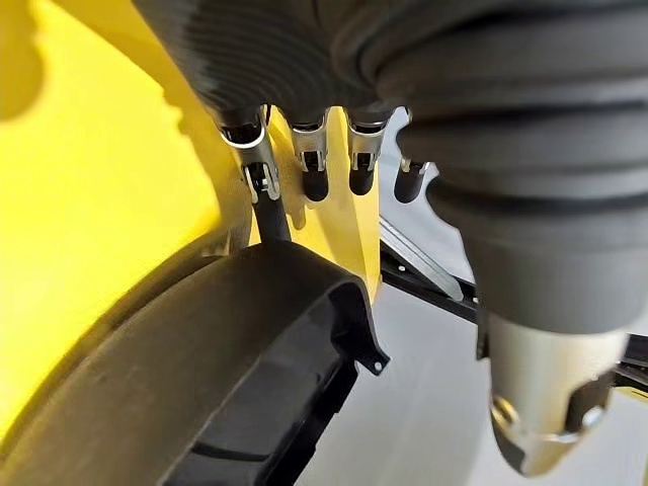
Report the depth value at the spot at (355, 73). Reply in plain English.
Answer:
Depth: 6.7 centimeters.
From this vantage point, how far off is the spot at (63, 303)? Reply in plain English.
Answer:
Looks like 10.5 centimeters.
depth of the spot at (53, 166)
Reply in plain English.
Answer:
9.0 centimeters from the camera.
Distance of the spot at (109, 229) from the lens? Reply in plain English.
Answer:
10.9 centimeters or so.
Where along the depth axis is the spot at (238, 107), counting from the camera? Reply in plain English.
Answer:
Close to 9.2 centimeters.
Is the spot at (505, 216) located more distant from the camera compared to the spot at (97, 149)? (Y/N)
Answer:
N
